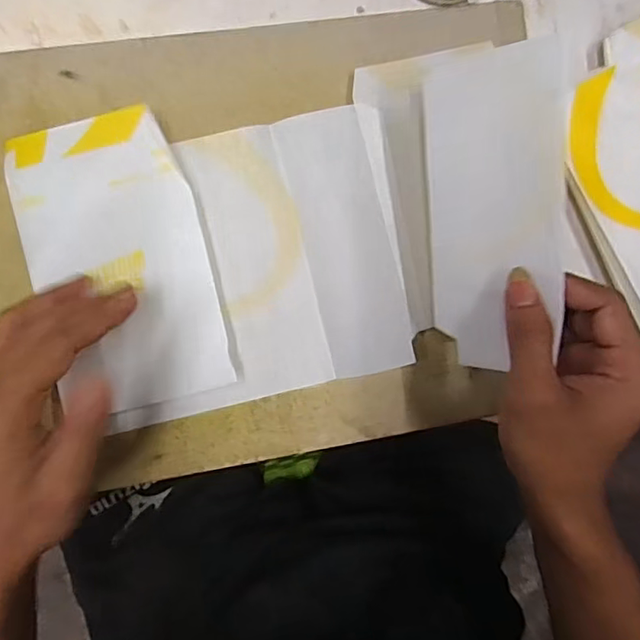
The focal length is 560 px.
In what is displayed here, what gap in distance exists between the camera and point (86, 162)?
328 mm

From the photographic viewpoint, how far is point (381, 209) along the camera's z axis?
1.213ft

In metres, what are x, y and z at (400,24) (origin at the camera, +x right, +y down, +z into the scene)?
(0.052, -0.200, 0.378)

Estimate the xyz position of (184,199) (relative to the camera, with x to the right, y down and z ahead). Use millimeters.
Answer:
(-84, -73, 333)

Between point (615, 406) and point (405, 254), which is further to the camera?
point (405, 254)

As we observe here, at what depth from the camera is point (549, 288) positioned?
0.988 ft

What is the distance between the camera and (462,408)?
39.4 cm

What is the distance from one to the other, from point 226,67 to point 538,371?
0.871 feet

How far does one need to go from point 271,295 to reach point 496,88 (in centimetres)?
17.8

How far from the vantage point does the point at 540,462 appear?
0.966ft

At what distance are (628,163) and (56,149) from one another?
0.37m

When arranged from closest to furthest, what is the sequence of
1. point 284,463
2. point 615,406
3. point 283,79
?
point 615,406, point 283,79, point 284,463

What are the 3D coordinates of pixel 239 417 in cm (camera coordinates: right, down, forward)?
(-5.6, 6.5, 36.8)

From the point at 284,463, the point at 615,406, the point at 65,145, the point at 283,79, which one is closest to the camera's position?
the point at 615,406

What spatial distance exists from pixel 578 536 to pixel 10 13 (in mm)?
453

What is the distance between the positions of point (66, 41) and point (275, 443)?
0.29 meters

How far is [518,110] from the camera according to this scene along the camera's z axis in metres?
0.29

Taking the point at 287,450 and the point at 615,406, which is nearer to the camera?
the point at 615,406

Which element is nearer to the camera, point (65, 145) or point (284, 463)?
point (65, 145)

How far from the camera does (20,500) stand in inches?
9.71

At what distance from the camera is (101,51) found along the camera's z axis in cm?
34.4

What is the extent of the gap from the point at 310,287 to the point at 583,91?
22.5cm

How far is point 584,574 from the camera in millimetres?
317
